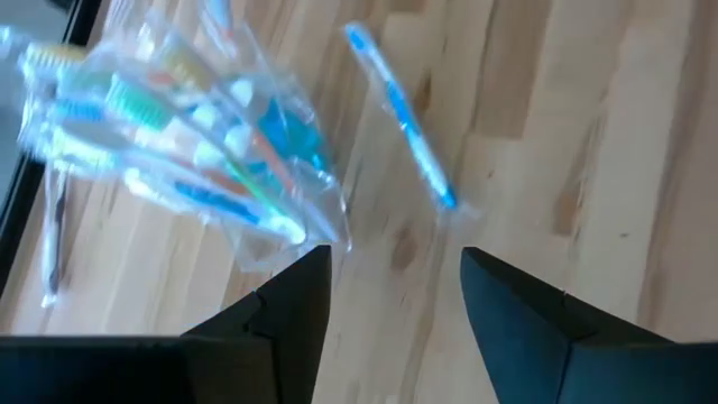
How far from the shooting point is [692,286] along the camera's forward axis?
0.218 m

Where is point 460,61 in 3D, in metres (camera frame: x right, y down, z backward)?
(0.080, -0.117, -0.293)

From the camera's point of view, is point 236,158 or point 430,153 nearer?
point 236,158

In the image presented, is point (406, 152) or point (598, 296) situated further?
point (406, 152)

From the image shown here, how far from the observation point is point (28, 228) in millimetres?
437

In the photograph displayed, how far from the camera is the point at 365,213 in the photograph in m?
0.299

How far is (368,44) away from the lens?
0.317 meters

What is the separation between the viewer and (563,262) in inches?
9.60

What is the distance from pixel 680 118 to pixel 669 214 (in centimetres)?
6.5

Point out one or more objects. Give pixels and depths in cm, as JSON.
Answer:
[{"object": "bag", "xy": [192, 134], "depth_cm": 19.7}, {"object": "wrapped blue toothbrush", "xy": [405, 128], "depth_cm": 29.5}]

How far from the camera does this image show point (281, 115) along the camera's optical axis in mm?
256

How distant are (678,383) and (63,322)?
0.511 metres

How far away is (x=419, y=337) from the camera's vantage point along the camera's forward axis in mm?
266

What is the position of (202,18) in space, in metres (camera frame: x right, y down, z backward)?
(-0.180, -0.211, -0.407)

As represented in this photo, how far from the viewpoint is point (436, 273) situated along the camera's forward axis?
10.65 inches

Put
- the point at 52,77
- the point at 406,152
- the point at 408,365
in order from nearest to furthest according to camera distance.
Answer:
1. the point at 52,77
2. the point at 408,365
3. the point at 406,152

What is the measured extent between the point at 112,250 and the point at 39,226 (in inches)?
5.04

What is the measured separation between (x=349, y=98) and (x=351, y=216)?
106mm
